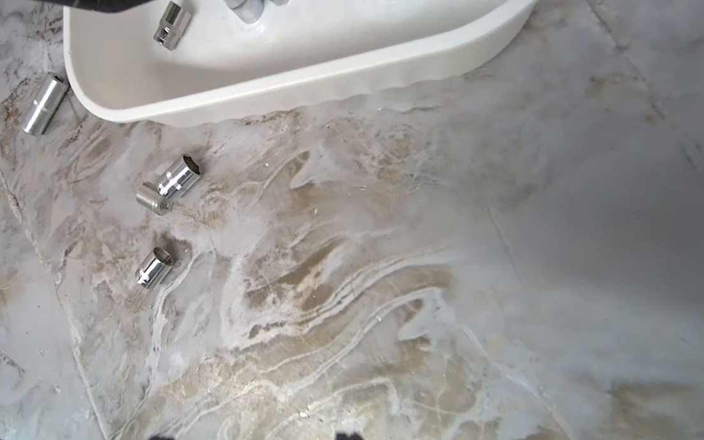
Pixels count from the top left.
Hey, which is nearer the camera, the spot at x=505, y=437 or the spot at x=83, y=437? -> The spot at x=505, y=437.
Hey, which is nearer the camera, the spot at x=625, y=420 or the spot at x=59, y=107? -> The spot at x=625, y=420.
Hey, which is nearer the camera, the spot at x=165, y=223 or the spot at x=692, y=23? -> The spot at x=692, y=23.
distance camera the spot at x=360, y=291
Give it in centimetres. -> 22.8cm.
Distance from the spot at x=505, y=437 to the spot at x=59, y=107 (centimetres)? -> 35.3cm.
